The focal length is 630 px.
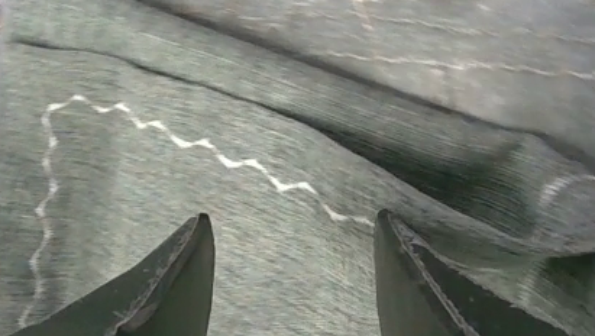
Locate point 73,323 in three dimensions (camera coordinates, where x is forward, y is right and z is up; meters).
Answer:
(0.085, -0.030, -0.021)

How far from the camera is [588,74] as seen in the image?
5.74 inches

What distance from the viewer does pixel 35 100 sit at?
254 millimetres

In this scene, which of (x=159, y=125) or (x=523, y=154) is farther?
(x=159, y=125)

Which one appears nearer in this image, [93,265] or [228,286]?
[228,286]

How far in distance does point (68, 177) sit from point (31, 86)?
41mm

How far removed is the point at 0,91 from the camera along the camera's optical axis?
0.264m

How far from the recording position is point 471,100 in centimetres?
16.2

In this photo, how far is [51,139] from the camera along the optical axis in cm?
25.2

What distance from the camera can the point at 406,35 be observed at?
0.558ft

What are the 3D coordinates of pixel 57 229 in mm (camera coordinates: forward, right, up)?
(258, -99, -25)

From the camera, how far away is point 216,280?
221 millimetres

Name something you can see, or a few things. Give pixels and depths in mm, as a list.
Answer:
- cloth (123, 200): 242 mm

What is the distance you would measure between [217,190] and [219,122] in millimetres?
24

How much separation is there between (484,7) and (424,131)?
0.115 ft

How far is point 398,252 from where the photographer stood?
0.117 m

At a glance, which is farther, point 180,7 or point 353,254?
point 180,7

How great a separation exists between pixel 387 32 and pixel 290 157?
48 mm
